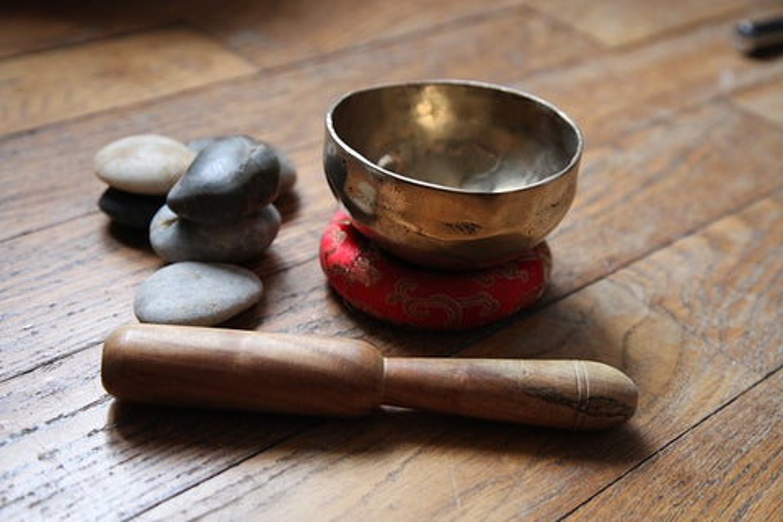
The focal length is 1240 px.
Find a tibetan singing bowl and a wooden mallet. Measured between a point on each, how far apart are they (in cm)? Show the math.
Tibetan singing bowl: pixel (451, 170), depth ≈ 54.1 cm
Wooden mallet: pixel (356, 379), depth ≈ 42.8 cm
Difference across the image ≈ 8.9 cm
Depth difference = 54.1 - 42.8 = 11.3 cm
Total distance = √(difference across the image² + depth difference²) = √(8.9² + 11.3²) = 14.4 cm
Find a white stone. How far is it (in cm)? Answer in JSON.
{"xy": [196, 294], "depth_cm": 46.6}
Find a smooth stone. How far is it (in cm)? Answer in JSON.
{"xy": [214, 237], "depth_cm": 49.1}
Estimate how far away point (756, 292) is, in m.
0.519
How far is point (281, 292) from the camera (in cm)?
49.7
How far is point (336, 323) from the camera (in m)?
0.483
